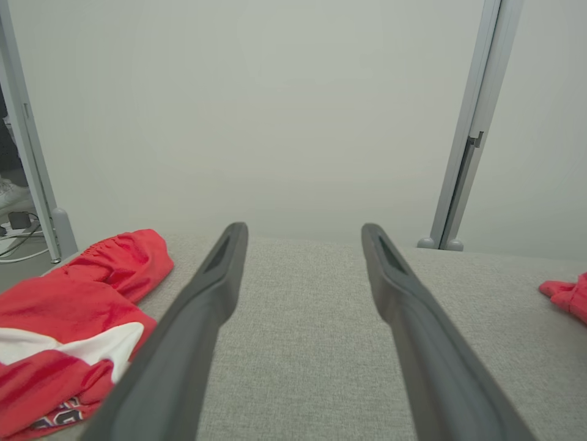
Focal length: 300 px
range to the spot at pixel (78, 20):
24.4 inches
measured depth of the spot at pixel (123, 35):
24.5 inches
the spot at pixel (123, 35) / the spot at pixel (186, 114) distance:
7.7 inches
